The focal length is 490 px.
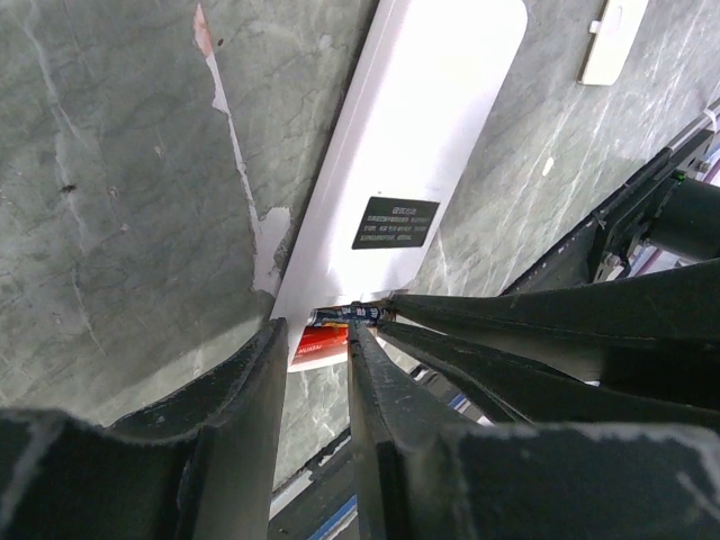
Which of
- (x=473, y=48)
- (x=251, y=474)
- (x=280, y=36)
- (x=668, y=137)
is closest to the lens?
(x=251, y=474)

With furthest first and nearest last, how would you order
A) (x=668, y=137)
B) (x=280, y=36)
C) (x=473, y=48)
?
(x=668, y=137)
(x=473, y=48)
(x=280, y=36)

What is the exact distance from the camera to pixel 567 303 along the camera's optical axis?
132 mm

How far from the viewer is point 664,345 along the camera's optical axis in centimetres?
10.6

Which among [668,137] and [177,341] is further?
[668,137]

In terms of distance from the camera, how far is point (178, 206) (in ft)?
0.390

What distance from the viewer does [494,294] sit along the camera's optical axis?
29.1 centimetres

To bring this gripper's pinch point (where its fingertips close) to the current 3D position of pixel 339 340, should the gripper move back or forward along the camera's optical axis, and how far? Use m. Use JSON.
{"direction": "forward", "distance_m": 0.024}

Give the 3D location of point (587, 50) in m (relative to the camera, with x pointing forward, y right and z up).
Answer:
(0.234, 0.107, 0.104)

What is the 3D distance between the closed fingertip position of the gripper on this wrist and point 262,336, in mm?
27

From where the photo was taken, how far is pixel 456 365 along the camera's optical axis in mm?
146

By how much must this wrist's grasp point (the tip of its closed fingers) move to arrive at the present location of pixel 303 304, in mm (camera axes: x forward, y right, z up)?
(3, -4, 8)

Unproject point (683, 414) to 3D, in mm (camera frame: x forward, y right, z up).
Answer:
(97, 63, -28)

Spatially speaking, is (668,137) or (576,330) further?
(668,137)

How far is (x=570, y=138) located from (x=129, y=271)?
0.774 ft

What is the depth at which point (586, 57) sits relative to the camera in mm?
236

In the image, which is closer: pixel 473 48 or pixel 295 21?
pixel 295 21

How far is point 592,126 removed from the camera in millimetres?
279

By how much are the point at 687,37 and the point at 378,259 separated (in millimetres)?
302

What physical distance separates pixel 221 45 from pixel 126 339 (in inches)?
3.05

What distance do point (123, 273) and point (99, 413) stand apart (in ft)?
0.141

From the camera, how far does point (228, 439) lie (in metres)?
0.069

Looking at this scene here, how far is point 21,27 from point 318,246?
0.084 metres

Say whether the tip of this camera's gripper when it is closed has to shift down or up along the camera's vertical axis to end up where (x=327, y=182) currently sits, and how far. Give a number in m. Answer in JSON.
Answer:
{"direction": "up", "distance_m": 0.043}

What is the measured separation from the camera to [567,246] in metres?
0.342

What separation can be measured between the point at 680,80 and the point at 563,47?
7.77 inches

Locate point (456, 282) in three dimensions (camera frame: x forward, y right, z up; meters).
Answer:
(0.248, 0.048, -0.007)
